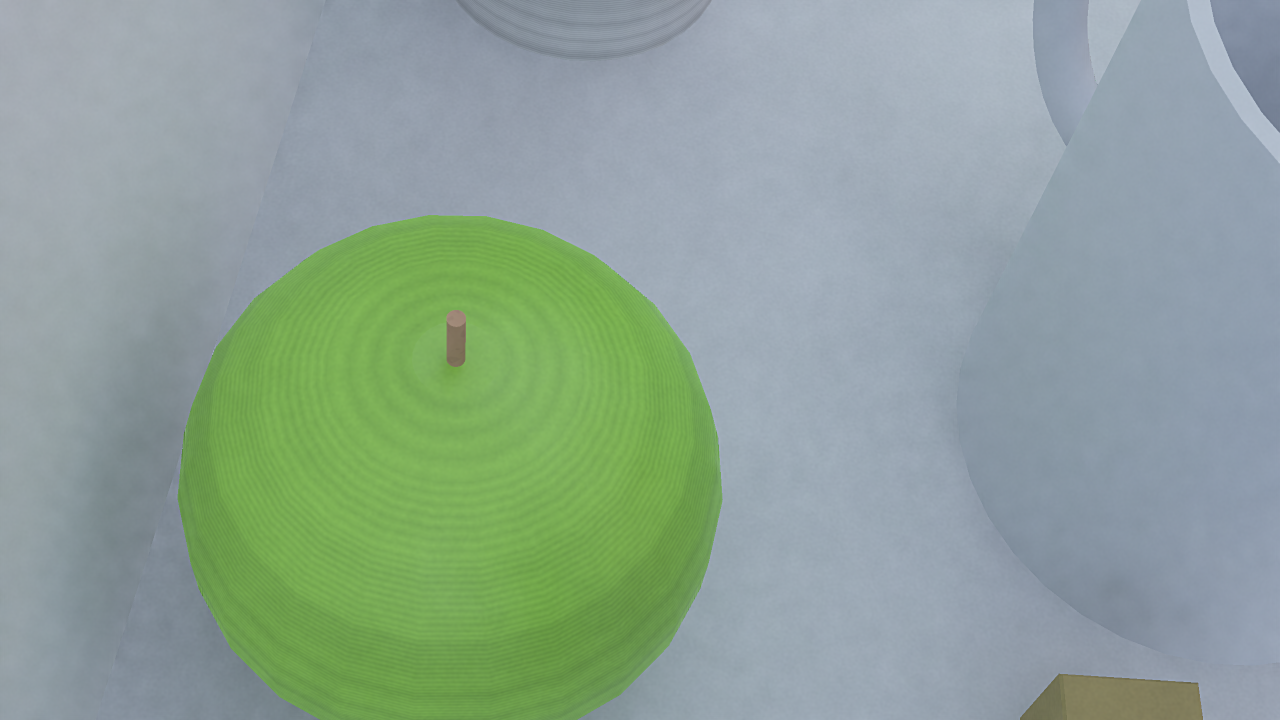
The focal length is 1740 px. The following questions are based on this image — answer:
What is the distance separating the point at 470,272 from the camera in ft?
0.780

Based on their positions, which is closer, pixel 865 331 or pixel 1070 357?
pixel 1070 357

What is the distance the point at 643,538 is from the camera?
233 mm

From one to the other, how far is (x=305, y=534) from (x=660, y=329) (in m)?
0.059

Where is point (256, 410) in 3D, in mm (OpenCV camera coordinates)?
(-51, 7, 231)

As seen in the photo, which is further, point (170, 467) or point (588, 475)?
point (170, 467)

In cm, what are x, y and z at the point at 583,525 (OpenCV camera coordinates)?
(-0.7, 2.2, 22.7)

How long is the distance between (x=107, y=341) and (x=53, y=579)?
3.4 centimetres

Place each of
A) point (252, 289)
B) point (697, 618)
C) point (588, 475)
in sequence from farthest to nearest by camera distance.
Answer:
1. point (252, 289)
2. point (697, 618)
3. point (588, 475)

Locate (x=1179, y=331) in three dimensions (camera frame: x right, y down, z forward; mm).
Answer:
(73, -4, 237)

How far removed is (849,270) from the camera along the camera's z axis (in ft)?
1.085

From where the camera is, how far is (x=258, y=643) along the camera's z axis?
0.236 metres

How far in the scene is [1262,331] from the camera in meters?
0.225

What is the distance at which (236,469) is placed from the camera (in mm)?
231

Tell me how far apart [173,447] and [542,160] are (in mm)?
91

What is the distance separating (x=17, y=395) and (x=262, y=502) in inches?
1.33

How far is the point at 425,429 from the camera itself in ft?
0.735

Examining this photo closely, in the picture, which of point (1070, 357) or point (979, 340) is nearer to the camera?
point (1070, 357)

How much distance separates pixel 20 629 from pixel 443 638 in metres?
0.056

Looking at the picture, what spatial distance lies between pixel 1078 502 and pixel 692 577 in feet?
0.233

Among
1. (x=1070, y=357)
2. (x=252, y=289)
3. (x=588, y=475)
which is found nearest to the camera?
(x=588, y=475)

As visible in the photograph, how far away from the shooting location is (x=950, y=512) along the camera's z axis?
0.307 meters

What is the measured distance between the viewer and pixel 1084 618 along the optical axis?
0.981ft
